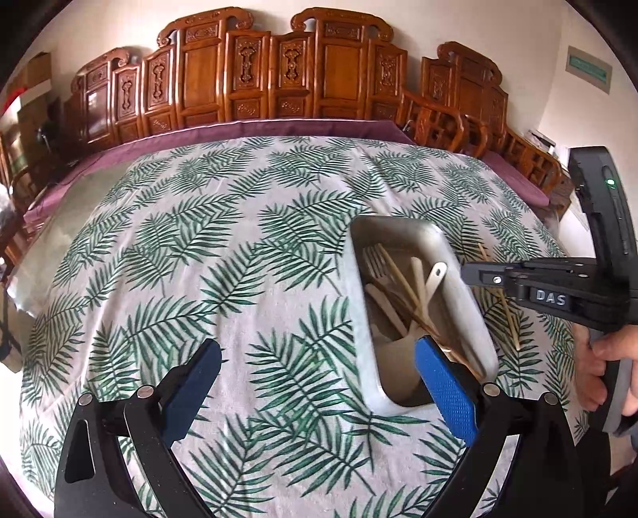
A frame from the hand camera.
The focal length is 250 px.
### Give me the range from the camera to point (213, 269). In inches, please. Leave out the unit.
10.7

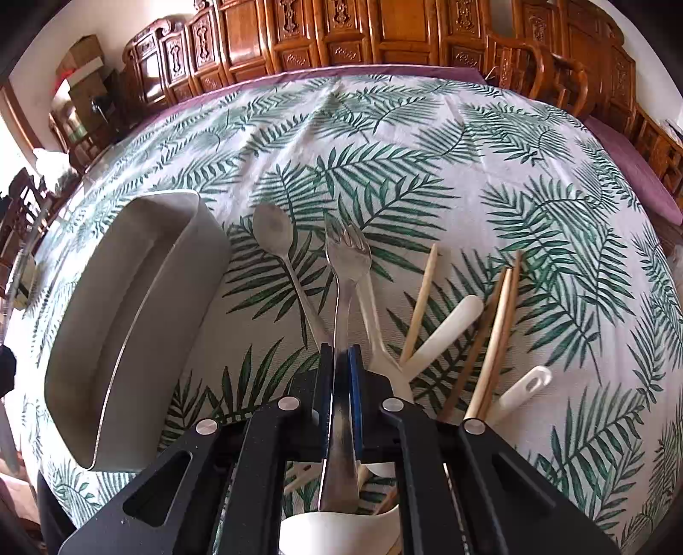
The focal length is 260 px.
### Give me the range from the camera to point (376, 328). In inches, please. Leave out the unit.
5.7

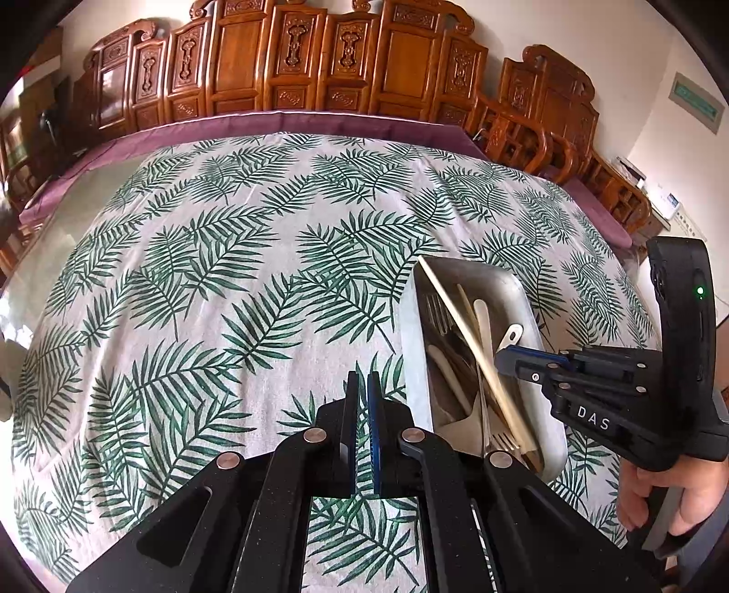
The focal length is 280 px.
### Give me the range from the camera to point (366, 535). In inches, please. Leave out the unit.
6.2

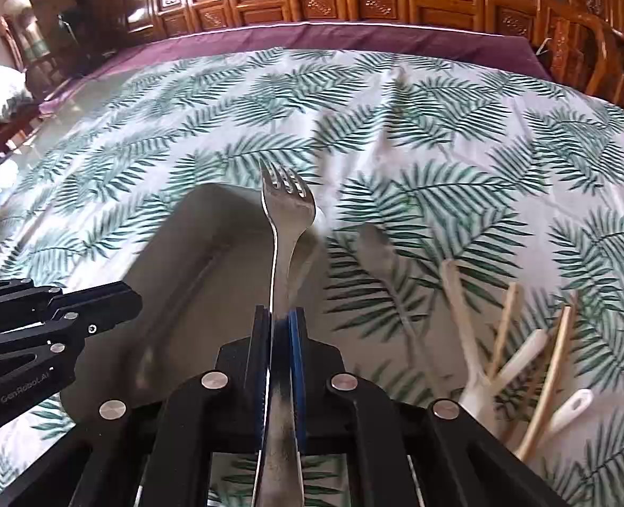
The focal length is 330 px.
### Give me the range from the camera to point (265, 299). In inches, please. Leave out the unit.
9.4

